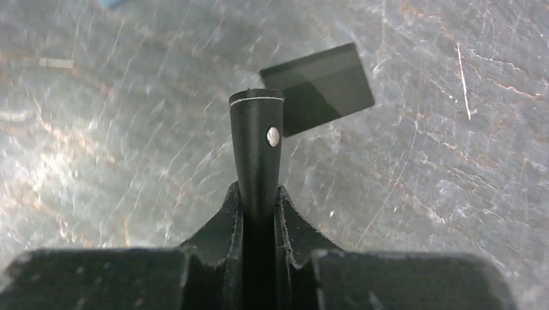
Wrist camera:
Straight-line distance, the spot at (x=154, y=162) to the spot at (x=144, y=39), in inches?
About 3 in.
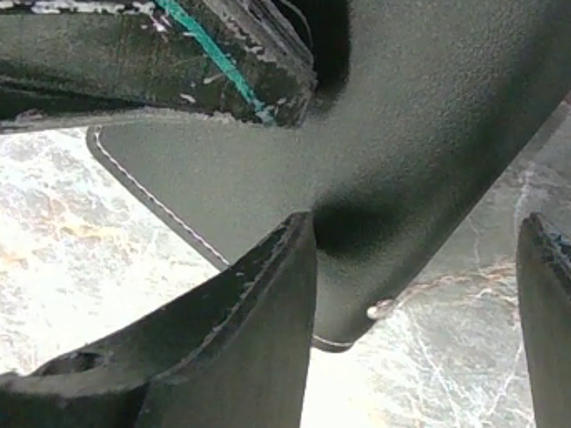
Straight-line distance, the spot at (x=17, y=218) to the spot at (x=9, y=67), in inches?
About 4 in.
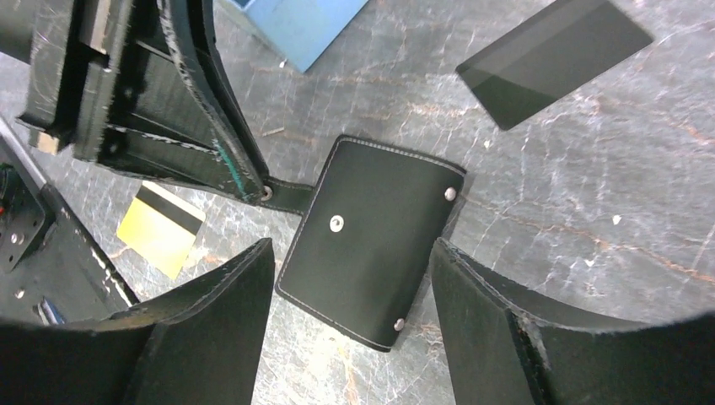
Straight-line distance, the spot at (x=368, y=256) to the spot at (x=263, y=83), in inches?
About 7 in.
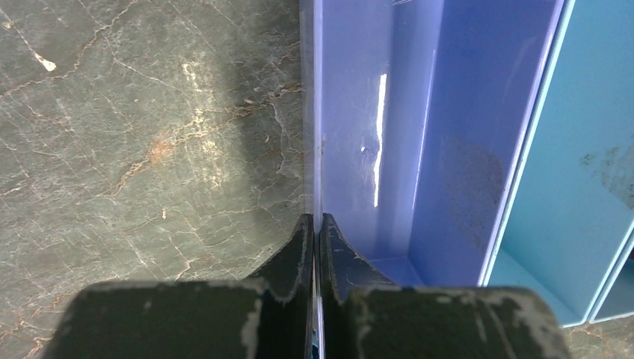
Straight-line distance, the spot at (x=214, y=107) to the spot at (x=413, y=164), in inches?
About 4 in.
